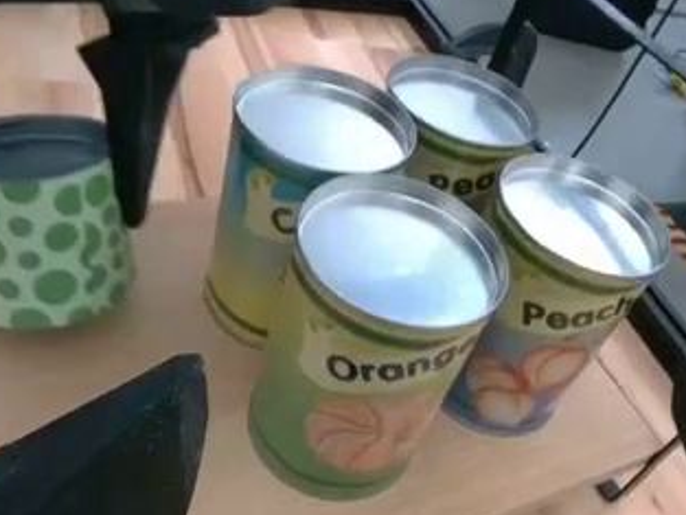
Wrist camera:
Question: i need the depth for the spot at pixel column 185, row 99
1) 20 inches
2) 36 inches
Answer: 1

Question: How far away from the viewer does the green-dotted can at column 31, row 220 sit?
1) 13 inches
2) 9 inches
3) 26 inches
4) 18 inches
Answer: 2

Question: Work out how far the spot at pixel column 533, row 115 is from the camera's viewpoint.
1) 2 inches
2) 7 inches
3) 12 inches
4) 4 inches
Answer: 3

